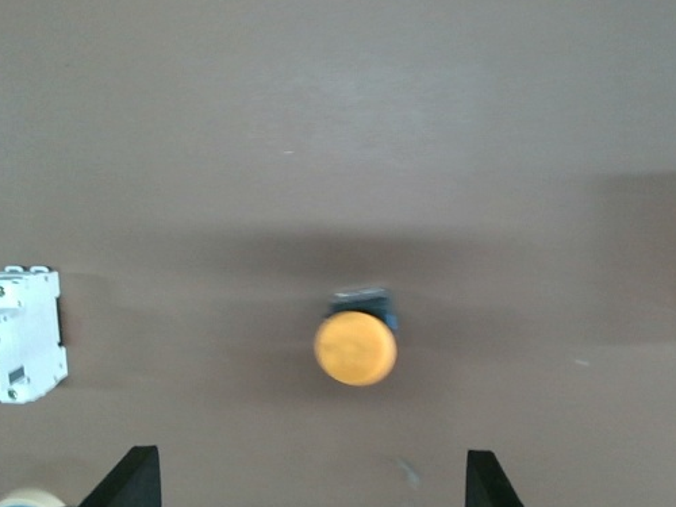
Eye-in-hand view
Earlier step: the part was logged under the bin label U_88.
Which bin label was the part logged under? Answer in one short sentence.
The part was logged under bin label U_88.

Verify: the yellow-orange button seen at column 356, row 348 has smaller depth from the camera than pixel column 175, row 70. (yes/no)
yes

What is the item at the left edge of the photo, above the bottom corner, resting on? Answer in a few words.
A plain grey-brown surface.

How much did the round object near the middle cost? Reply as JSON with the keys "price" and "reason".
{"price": null, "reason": "The photo can't show what it cost."}

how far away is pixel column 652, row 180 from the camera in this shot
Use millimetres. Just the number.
326

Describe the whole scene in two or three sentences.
A plain grey-brown surface is seen from above, with a round yellow-orange button on a dark base near the middle. A white plastic part is cut off by the left edge, and a pale round object just shows in the bottom left corner. Two dark gripper fingers reach in from the bottom edge, and soft shadows fall across the surface.

